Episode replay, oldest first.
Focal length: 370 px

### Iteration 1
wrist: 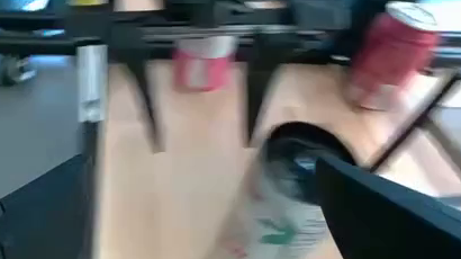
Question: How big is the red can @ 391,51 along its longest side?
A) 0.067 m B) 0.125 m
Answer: B


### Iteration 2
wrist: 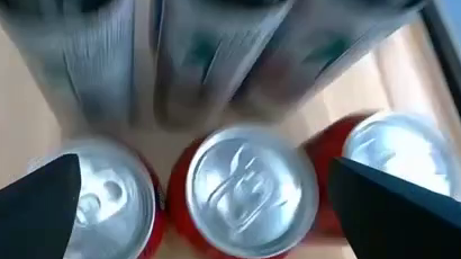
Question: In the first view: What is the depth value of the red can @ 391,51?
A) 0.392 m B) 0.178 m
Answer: A

